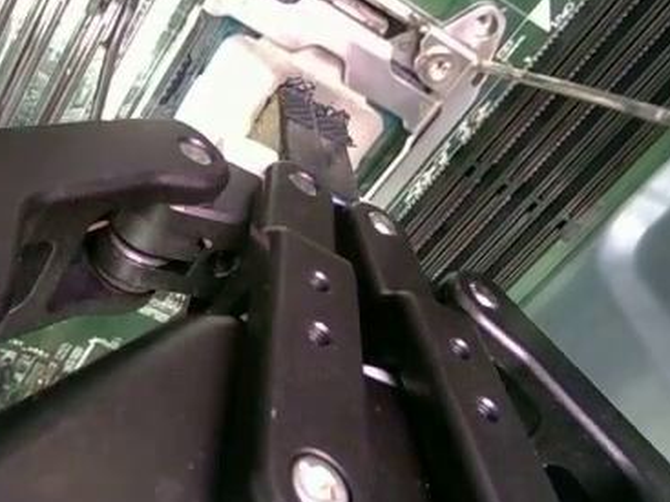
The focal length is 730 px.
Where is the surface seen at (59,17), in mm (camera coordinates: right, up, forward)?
(-60, 51, 148)

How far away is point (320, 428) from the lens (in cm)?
7.0

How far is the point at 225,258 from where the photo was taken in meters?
0.116

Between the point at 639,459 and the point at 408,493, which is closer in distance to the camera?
the point at 408,493

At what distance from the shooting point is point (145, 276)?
0.107 metres

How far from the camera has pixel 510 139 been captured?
0.589 ft

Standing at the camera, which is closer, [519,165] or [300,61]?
[300,61]

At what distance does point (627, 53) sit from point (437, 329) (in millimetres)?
102

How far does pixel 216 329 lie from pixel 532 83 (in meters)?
0.092

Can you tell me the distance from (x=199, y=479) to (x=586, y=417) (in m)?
0.063

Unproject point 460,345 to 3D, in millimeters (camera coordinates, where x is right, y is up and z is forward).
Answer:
(16, -12, 100)

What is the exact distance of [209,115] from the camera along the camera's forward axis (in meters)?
0.161

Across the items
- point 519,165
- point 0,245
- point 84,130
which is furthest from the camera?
point 519,165

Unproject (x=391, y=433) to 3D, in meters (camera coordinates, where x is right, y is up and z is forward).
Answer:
(0.006, -0.021, 0.088)

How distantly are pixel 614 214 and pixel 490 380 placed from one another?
119mm

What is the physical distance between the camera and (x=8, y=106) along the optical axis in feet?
0.520

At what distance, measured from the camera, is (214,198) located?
0.111m

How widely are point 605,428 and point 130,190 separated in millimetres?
73

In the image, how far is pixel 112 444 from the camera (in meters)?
0.064

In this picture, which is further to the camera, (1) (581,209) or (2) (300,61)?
(1) (581,209)

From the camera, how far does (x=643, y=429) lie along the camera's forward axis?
0.557ft

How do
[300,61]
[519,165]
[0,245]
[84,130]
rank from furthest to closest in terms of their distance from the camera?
[519,165], [300,61], [84,130], [0,245]

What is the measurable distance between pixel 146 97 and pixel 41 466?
11.8cm
